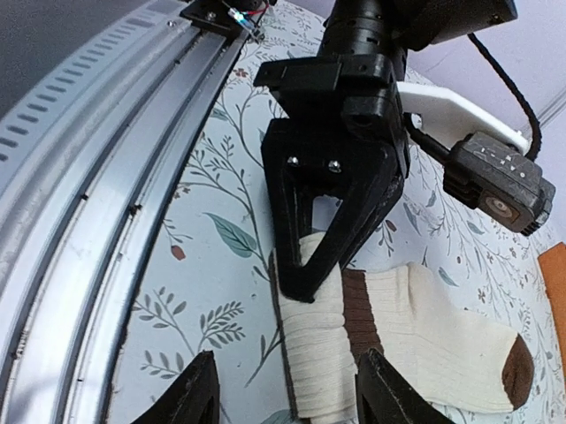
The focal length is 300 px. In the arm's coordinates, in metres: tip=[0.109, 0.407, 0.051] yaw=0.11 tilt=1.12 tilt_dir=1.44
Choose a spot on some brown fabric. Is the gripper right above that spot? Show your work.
Brown fabric: pixel (517, 375)
Spot straight below the gripper: (249, 373)
Offset right in the picture ≈ 0.220 m
Offset up in the picture ≈ -0.027 m
Picture right, in the arm's axes = (cos(yaw), sin(yaw)) = (cos(0.11), sin(0.11)) = (0.994, 0.110)
Picture up, in the arm's axes = (-sin(yaw), cos(yaw)) = (-0.110, 0.994)
Move = offset right × picture right + offset up × picture up = 0.220 × (0.994, 0.110) + (-0.027) × (-0.110, 0.994) = (0.222, -0.003) m
Target = tip + move = (0.109, 0.407) + (0.222, -0.003) = (0.331, 0.404) m
Length of the move = √(0.222² + (-0.003)²) = 0.222 m
Lined up (within 0.02 m)? 0.222 ≥ 0.02, so no
